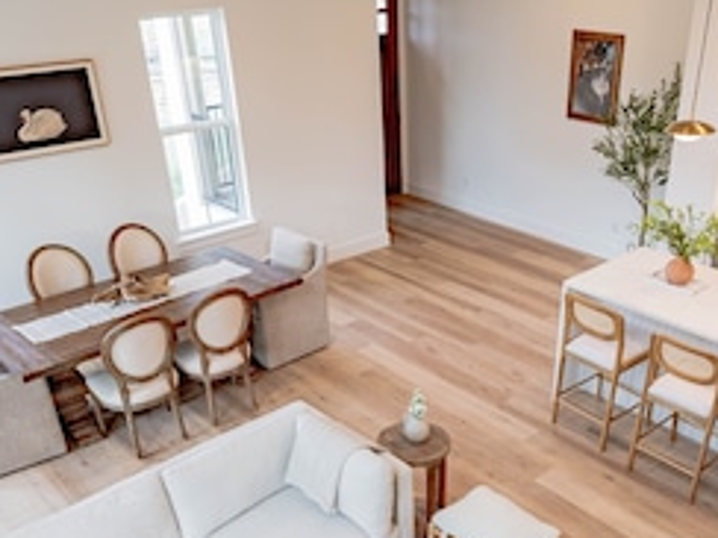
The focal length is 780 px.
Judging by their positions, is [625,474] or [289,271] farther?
[289,271]

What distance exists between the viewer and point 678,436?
14.9 ft

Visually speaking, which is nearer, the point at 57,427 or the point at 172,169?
the point at 57,427

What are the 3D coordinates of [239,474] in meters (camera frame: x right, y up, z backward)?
(-0.53, -0.94, -3.47)

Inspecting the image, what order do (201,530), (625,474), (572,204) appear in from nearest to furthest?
(201,530)
(625,474)
(572,204)

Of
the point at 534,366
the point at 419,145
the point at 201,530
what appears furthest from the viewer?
the point at 419,145

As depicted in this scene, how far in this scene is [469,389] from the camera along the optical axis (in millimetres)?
5287

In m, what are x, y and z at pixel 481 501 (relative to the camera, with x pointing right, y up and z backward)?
(0.56, -1.06, -3.37)

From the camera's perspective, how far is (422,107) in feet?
29.6

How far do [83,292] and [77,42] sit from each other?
1639 mm

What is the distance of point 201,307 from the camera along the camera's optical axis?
482 centimetres

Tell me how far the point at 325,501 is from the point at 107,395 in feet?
6.27

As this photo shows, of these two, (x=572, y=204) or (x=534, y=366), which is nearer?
(x=534, y=366)

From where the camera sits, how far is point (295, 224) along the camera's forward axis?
7173 mm

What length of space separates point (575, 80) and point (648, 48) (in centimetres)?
77

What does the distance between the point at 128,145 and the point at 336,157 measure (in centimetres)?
191

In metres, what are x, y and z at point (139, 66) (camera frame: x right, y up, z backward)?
(-1.49, 1.35, -5.98)

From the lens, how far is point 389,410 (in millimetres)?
5090

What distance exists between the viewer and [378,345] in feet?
19.5

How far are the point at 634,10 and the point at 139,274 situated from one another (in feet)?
14.9

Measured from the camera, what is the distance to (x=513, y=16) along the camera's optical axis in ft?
25.3

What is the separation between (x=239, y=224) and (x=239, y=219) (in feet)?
0.26

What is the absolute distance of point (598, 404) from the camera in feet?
16.2
